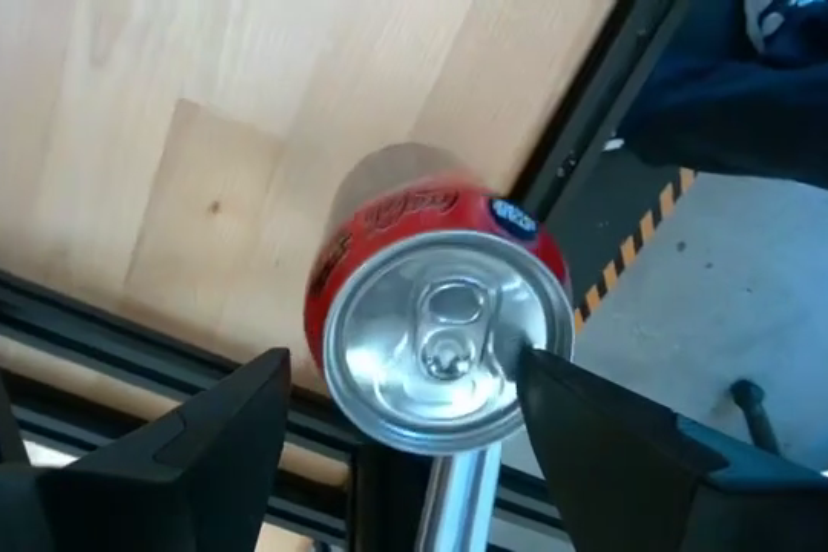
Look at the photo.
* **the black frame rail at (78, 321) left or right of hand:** left
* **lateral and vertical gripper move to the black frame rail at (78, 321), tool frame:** 142 millimeters to the left; 42 millimeters down
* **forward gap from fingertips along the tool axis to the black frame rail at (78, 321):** 115 millimeters
